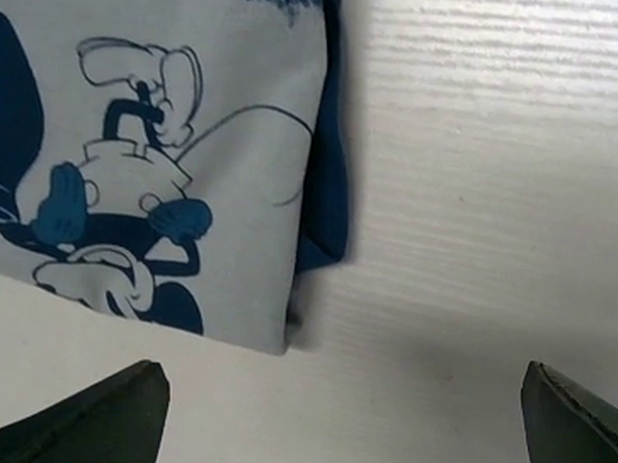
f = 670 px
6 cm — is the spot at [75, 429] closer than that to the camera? no
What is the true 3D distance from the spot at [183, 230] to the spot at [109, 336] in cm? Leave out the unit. 8.4
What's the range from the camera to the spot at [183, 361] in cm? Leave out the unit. 29.1
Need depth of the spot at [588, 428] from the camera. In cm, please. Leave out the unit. 10.0
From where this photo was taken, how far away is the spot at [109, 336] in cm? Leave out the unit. 30.5
